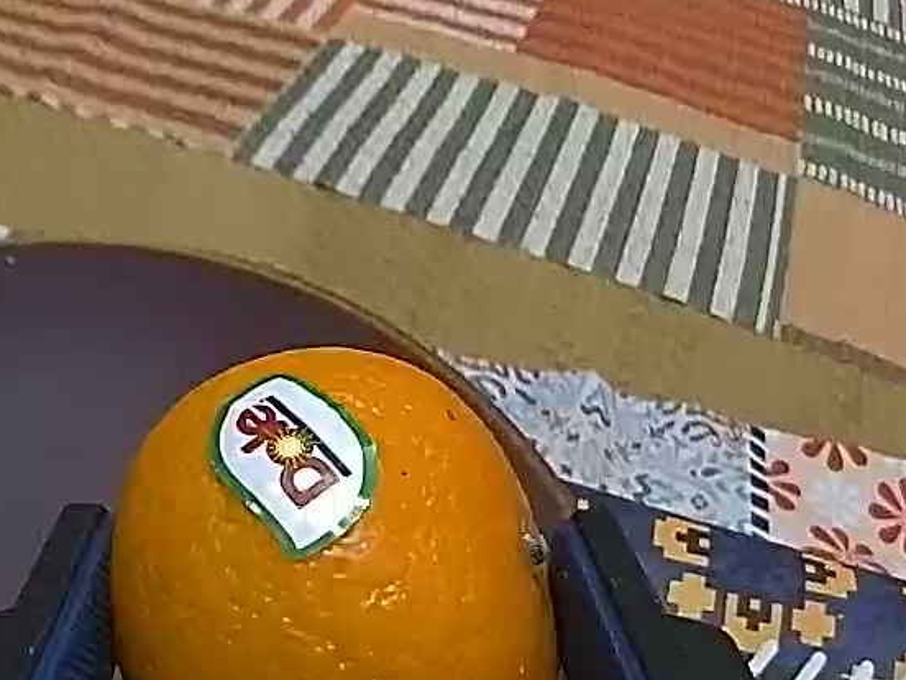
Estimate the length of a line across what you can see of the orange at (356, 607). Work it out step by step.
Real size ~ 4.5 cm
Edge pixels: (119, 655), (542, 570)
Size in pixels = sqrt((542 - 119)**2 + (655 - 570)**2) = 431 px
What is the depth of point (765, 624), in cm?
16.6
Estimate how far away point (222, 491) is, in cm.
9.7
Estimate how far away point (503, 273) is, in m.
0.48
